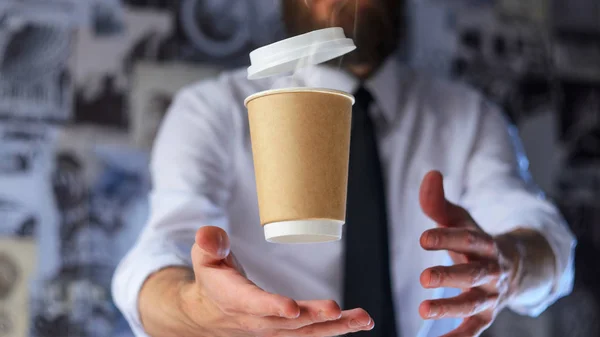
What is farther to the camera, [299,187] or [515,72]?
[515,72]

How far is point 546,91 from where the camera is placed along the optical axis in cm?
194

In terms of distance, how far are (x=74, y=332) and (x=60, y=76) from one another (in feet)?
1.93

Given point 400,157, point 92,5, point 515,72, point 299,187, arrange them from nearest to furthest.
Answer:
point 299,187 < point 400,157 < point 92,5 < point 515,72

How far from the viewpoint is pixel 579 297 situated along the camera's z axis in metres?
1.89

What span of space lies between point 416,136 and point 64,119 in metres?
0.81

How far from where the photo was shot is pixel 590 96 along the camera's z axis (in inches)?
78.6

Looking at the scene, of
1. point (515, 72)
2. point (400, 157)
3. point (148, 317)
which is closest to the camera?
point (148, 317)

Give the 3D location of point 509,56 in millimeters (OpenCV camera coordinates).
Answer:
(602, -322, 1933)

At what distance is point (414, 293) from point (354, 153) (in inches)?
10.9

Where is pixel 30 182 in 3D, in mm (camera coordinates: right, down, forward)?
(-610, 32, 1521)

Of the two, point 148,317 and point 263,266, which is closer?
point 148,317

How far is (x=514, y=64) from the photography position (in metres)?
1.93

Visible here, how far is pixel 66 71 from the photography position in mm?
1572

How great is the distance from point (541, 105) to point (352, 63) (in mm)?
861

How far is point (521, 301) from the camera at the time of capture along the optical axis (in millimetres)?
1127

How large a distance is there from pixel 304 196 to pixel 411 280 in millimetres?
619

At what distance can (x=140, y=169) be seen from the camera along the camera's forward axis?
1591 mm

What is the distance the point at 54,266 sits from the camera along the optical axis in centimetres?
151

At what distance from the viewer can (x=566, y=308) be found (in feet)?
6.16

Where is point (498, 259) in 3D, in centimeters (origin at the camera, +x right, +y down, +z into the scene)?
(27, 12, 90)

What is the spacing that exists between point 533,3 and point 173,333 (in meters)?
1.55

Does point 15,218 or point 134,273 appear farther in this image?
point 15,218
